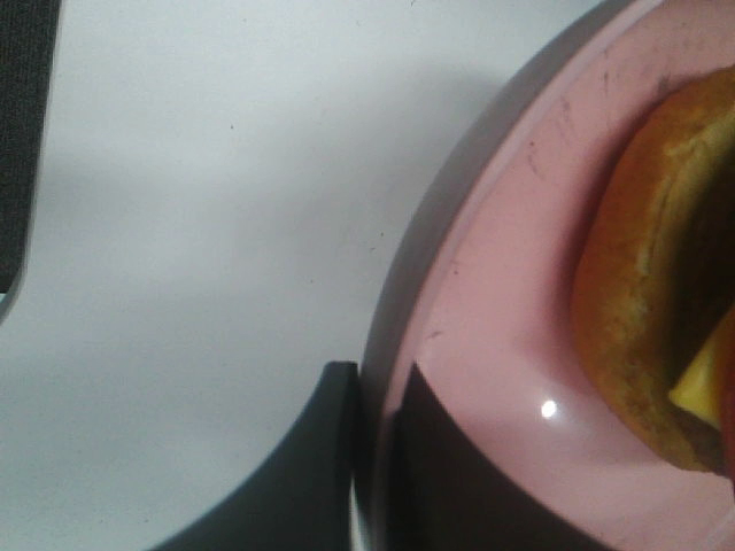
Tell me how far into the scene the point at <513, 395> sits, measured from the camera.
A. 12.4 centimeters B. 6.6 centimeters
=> A.
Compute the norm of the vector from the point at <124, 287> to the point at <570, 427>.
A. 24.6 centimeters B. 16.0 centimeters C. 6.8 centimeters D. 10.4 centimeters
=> B.
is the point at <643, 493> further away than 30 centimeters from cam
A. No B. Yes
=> A.
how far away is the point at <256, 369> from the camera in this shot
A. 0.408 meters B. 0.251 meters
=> B.
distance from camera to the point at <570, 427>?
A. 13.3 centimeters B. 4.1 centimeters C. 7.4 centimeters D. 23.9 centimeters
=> A.
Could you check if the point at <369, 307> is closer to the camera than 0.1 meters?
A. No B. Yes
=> A.
